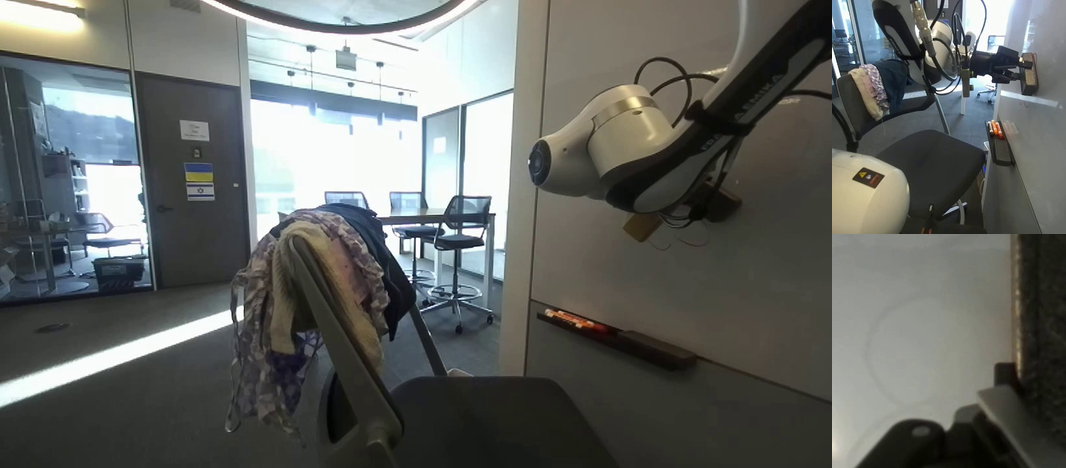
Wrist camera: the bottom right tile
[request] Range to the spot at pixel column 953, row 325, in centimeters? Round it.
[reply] 18 centimeters.
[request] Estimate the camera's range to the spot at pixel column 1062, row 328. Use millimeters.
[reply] 137 millimeters.
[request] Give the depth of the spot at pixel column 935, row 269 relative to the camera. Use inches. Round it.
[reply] 7 inches.
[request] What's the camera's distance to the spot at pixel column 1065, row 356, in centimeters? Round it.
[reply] 14 centimeters.
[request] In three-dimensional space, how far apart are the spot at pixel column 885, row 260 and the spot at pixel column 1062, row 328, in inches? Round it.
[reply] 3 inches.
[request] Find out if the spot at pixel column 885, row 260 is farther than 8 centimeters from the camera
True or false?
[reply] True.
